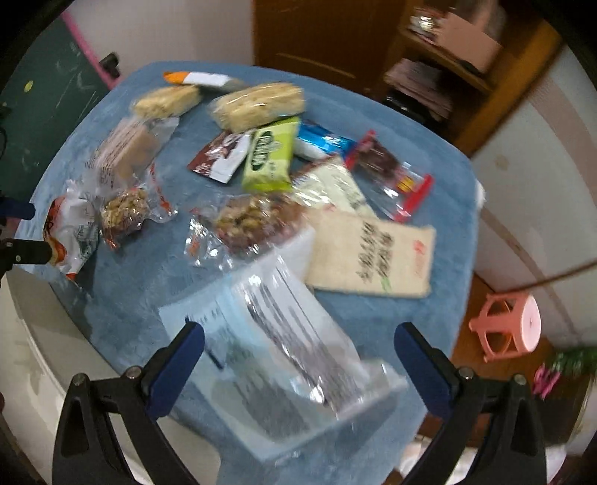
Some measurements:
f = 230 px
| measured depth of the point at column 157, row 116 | 191 mm |
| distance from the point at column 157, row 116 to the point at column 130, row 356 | 258 mm |
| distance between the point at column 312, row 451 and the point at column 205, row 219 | 216 mm |
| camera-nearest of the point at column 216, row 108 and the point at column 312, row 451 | the point at column 312, row 451 |
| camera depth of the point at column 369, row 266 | 167 mm |
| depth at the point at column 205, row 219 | 181 mm |
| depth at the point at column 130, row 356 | 145 mm |
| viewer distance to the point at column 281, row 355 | 126 mm |
